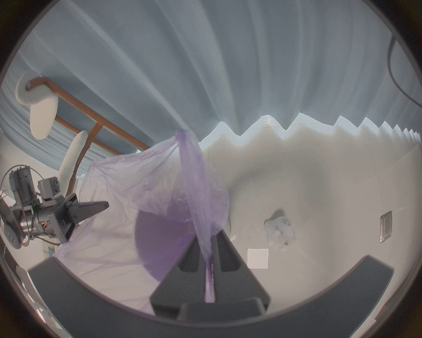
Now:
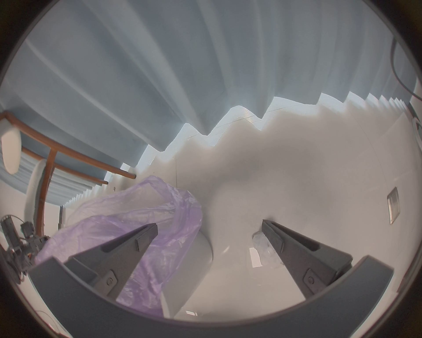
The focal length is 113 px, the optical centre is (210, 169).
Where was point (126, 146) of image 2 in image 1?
[166, 132]
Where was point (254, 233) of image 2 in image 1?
[266, 220]
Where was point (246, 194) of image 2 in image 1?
[264, 187]
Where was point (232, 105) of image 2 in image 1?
[263, 113]
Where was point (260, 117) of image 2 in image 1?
[285, 128]
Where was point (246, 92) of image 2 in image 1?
[277, 107]
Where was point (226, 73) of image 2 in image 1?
[265, 89]
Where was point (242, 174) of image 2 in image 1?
[263, 172]
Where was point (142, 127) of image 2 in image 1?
[188, 119]
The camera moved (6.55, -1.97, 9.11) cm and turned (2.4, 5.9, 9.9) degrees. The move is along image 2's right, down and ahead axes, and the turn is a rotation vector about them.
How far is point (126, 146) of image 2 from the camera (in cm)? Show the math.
In image 1: (166, 132)
Lens distortion: too large to triangulate
Depth by eye ≈ 43.1 cm
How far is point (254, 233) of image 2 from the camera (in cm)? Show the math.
In image 1: (266, 220)
Lens distortion: too large to triangulate
Depth by eye ≈ 27.6 cm
